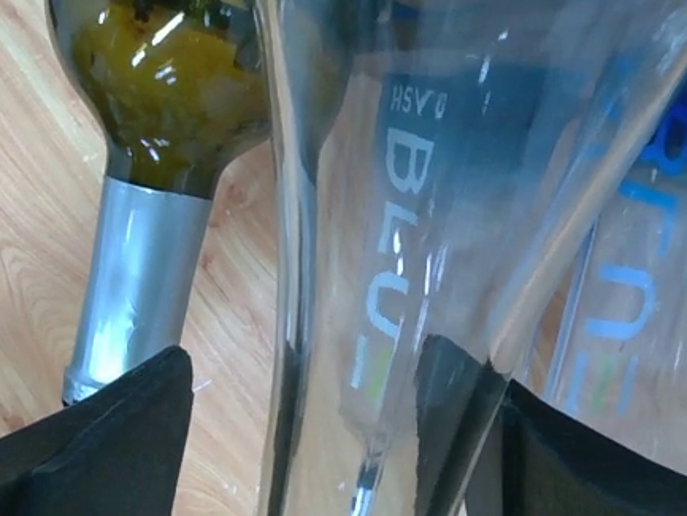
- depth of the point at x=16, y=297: 36.3 centimeters.
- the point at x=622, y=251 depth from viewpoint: 17.7 centimeters.
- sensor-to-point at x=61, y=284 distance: 35.9 centimeters.
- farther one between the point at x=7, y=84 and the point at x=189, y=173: The point at x=7, y=84.
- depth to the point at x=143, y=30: 16.1 centimeters.
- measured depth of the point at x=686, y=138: 16.7 centimeters.
